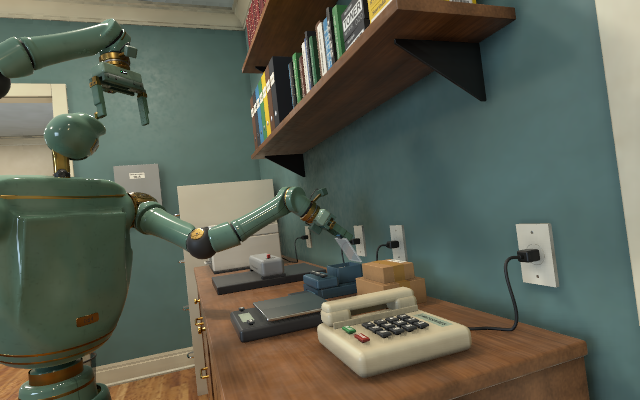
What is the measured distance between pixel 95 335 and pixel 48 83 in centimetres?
245.1

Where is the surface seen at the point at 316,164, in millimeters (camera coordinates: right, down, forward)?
(-17, -172, 1857)

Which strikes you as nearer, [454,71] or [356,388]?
[356,388]

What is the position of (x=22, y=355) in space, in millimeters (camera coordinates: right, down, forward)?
(-716, 374, 921)

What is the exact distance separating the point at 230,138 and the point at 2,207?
229.4cm

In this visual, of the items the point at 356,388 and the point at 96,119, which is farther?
the point at 96,119

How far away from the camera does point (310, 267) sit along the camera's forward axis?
1601mm

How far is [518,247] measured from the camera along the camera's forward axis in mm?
771

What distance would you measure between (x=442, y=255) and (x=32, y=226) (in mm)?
1012

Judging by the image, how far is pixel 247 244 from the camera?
2012 millimetres

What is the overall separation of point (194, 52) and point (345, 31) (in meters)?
2.492

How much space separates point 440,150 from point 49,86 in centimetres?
288.7

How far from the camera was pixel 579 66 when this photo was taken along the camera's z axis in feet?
2.043

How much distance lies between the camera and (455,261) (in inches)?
37.69

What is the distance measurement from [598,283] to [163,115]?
2.967 meters

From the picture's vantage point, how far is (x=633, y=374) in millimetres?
589

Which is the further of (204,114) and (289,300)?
(204,114)

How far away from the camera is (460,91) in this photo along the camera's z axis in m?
0.884

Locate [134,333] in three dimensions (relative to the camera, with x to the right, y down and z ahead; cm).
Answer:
(-135.0, 97.2, 278.6)

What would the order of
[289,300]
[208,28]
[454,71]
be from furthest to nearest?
1. [208,28]
2. [289,300]
3. [454,71]

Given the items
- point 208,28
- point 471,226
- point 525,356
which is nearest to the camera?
point 525,356

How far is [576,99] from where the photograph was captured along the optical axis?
63.2 cm

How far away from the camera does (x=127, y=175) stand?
9.121 feet
